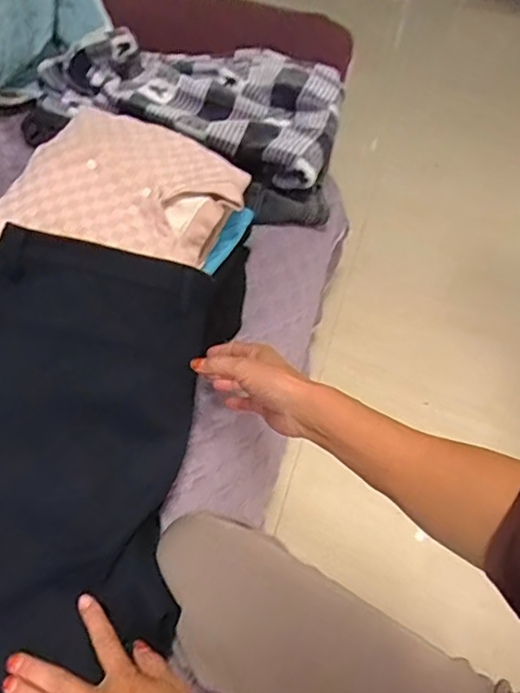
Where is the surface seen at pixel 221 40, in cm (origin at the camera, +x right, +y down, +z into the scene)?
(-8.5, -67.9, 122.6)

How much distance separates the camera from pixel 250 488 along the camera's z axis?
673mm

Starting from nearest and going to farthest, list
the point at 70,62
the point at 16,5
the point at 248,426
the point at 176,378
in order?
the point at 176,378
the point at 248,426
the point at 70,62
the point at 16,5

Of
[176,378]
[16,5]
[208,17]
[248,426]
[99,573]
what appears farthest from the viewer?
[208,17]

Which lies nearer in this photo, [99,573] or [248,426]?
[99,573]

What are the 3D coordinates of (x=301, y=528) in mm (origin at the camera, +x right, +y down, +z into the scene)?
(70, 312, 946)

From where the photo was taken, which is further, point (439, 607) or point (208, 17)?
point (208, 17)

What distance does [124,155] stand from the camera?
656mm

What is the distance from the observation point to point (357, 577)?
94.0cm

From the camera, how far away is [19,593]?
1.582 ft

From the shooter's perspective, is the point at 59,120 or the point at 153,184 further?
the point at 59,120

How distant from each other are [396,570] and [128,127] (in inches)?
31.12

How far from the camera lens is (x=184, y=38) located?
1269 millimetres

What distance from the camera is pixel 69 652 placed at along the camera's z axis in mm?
477

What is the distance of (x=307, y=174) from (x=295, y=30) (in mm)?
454

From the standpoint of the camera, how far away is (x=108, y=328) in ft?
1.84

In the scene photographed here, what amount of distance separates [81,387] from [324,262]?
0.48 meters

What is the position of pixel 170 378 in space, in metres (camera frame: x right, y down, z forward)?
(-0.097, 0.034, 0.598)

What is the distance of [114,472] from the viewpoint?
528mm

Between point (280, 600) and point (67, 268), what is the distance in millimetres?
376

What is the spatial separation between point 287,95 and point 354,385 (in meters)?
0.57

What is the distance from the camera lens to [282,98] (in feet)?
2.99

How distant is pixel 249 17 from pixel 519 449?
1026mm
